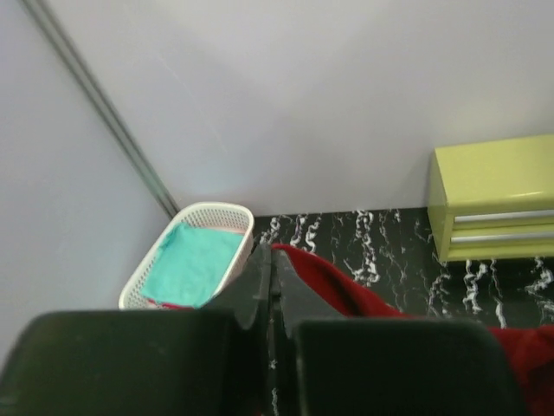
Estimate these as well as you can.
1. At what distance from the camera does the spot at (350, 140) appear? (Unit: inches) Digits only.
28.5
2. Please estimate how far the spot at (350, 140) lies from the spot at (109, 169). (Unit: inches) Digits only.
21.5
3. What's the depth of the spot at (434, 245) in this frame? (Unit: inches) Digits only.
29.5
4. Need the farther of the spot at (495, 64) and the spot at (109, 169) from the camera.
spot at (109, 169)
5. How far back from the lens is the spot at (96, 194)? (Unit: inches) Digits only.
28.8
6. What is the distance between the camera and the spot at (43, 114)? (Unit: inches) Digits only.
24.5
